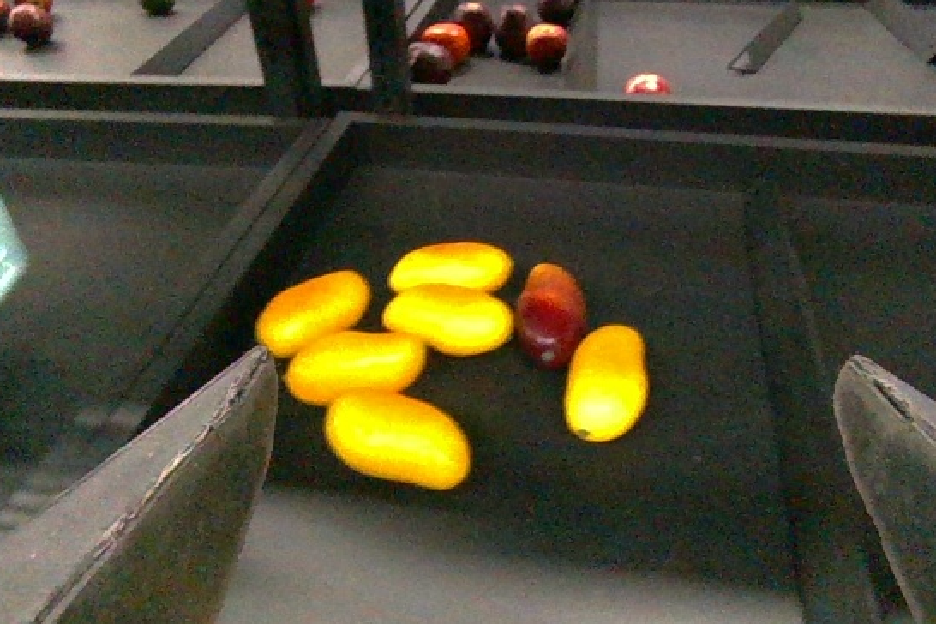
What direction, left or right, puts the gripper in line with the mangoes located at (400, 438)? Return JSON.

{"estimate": "left"}

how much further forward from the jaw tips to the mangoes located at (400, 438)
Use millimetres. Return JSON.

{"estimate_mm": 291}

